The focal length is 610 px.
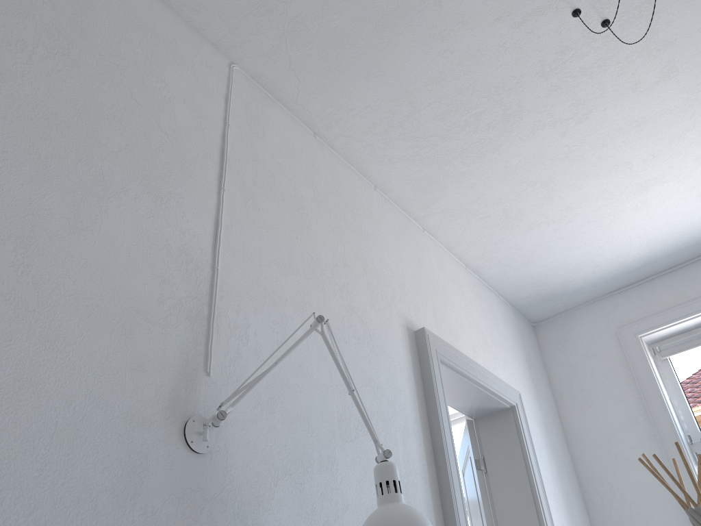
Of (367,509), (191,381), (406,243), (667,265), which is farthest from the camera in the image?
(667,265)

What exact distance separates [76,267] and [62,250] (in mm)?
48

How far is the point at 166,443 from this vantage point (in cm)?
139

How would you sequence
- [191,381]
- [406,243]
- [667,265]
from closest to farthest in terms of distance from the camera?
[191,381]
[406,243]
[667,265]

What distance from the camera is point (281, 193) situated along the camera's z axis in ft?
7.42

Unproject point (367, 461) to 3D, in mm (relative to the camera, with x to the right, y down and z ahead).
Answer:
(57, 632, 1979)

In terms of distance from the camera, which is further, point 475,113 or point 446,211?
point 446,211

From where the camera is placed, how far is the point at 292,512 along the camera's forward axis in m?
1.61

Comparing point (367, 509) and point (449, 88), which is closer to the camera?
point (367, 509)

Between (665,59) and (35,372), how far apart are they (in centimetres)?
257

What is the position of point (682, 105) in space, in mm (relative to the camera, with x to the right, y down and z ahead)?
(1494, -729, 2729)

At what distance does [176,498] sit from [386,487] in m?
0.53

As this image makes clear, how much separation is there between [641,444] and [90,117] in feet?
10.8

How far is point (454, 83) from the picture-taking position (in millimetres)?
2543

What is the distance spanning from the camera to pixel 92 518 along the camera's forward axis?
118 cm

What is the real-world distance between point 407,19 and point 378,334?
3.97 feet

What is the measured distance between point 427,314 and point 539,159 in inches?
36.5

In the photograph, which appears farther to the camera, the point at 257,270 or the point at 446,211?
the point at 446,211

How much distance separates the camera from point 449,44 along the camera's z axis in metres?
2.39

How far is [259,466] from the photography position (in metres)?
1.59

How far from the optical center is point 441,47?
2404 mm

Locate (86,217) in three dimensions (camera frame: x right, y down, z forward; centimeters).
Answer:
(-64, -12, 148)

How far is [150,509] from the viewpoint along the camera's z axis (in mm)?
1285
